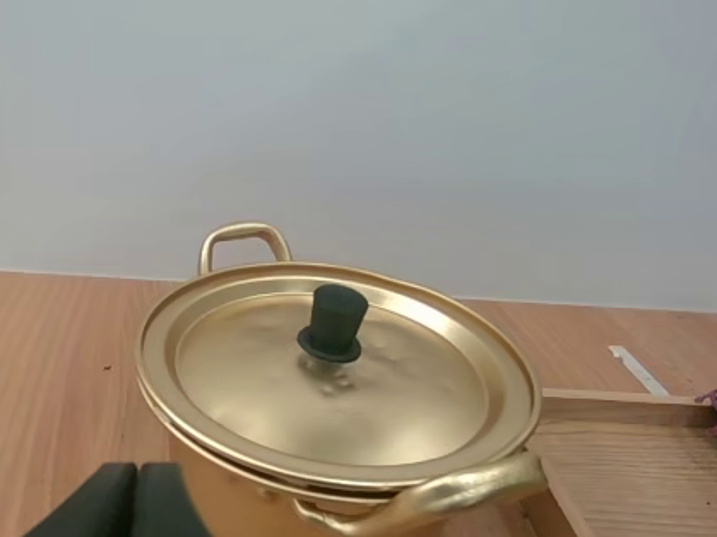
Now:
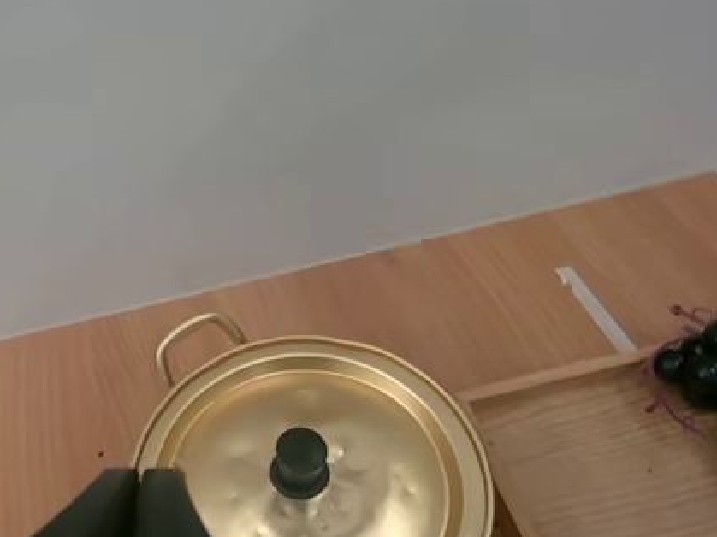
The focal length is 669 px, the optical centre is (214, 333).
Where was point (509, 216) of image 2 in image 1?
[563, 300]
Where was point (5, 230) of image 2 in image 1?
[91, 145]
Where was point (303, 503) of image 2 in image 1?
[329, 364]
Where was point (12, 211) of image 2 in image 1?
[104, 127]
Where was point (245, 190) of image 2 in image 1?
[319, 179]
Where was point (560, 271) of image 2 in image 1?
[612, 347]
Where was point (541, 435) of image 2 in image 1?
[585, 448]
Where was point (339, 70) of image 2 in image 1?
[433, 78]
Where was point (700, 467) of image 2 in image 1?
out of view
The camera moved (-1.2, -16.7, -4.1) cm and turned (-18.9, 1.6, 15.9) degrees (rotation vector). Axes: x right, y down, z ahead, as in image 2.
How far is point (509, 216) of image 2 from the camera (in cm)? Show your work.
Match in image 1: (563, 300)
Lens distortion: small
With the camera's turn undone = (563, 300) rotated by (18.9, -1.6, -15.9) degrees = (517, -33)
Disparity in y = -33 - 216 = -249 px
Pixels from centre = -33 - 333 = -366 px
Depth = (focal length × move down - pixels from centre × move ahead) / disparity = (669 × (-16.7) - (-366) × (-4.1)) / (-249) = (-11172.3 - 1500.6) / (-249) = -12672.9 / (-249) = 50.9 cm
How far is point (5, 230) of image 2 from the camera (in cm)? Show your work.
Match in image 1: (91, 145)
Lens distortion: small
With the camera's turn undone = (91, 145) rotated by (18.9, -1.6, -15.9) degrees = (-38, -73)
Disparity in y = -73 - 230 = -303 px
Pixels from centre = -73 - 333 = -406 px
Depth = (focal length × move down - pixels from centre × move ahead) / disparity = (669 × (-16.7) - (-406) × (-4.1)) / (-303) = (-11172.3 - 1664.6) / (-303) = -12836.9 / (-303) = 42.4 cm
